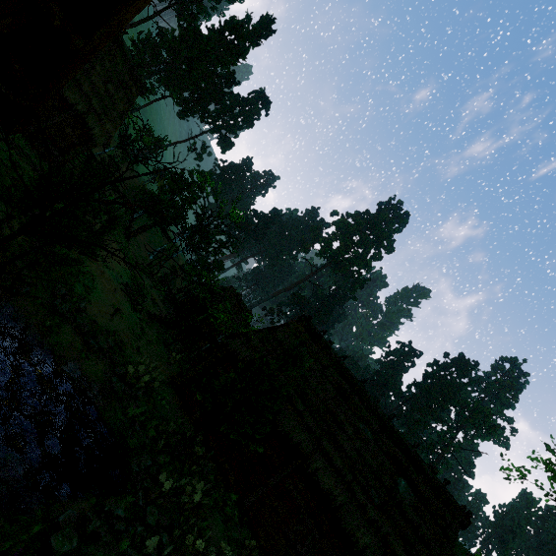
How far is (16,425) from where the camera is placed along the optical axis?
24.2 ft

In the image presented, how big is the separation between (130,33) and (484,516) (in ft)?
486

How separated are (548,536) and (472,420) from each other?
138 feet

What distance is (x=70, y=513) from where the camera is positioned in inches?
237

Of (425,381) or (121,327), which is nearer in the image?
(121,327)

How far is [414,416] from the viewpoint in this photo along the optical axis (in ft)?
227

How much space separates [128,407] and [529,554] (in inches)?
4242

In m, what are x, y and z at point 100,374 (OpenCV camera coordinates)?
(-6.17, 3.39, 11.15)

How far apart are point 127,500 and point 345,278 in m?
71.9

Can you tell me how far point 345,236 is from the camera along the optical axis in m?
71.4

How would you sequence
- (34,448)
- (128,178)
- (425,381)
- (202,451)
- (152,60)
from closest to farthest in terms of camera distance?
1. (128,178)
2. (34,448)
3. (202,451)
4. (152,60)
5. (425,381)

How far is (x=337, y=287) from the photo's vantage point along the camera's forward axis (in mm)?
74307

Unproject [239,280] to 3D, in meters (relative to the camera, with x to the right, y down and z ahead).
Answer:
(-9.41, 0.82, 79.65)

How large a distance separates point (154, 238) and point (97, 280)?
41.4 meters

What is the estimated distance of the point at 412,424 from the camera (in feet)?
212

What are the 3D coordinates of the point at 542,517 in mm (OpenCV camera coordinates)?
(66734, 60144, 76477)

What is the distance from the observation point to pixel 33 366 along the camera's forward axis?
907cm

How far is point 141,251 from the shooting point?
35.1m

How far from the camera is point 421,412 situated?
6246 cm

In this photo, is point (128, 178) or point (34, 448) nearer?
point (128, 178)

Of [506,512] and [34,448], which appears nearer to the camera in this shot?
[34,448]

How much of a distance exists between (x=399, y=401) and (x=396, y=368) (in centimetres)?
799

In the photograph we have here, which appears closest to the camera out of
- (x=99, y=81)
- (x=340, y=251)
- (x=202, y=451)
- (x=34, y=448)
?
(x=34, y=448)
